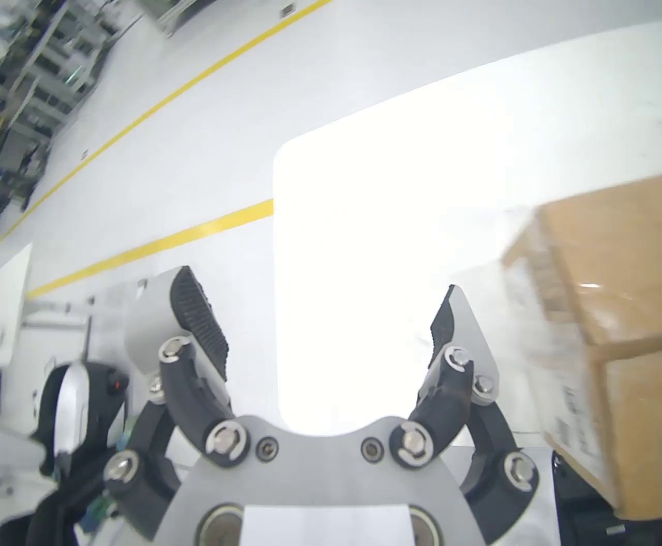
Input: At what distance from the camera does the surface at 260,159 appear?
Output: 56.7 inches
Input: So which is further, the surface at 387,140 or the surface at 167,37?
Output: the surface at 167,37
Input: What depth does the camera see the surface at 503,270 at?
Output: 13.2 inches
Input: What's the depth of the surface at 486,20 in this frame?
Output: 41.8 inches
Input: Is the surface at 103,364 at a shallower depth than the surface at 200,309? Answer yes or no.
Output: no
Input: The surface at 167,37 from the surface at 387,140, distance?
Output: 138.9 inches
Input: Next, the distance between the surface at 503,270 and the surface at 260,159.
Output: 56.4 inches
